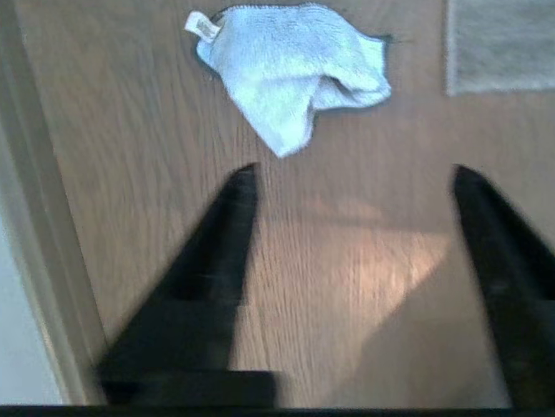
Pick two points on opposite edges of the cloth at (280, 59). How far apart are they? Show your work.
True size ≈ 11.8 cm
Endpoints: (228, 91), (346, 21)
Apparent size = √((346 - 228)² + (91 - 21)²) = 137 px
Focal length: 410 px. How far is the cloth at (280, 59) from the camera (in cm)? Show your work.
Depth = focal length × true size / apparent size = 410 × 11.8 / 137 = 35.3 cm
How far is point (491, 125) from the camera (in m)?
0.426
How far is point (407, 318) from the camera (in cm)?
50.5
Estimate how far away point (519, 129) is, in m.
0.429
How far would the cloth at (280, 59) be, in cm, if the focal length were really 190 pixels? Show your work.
Depth = focal length × true size / apparent size = 190 × 11.8 / 137 = 16.4 cm
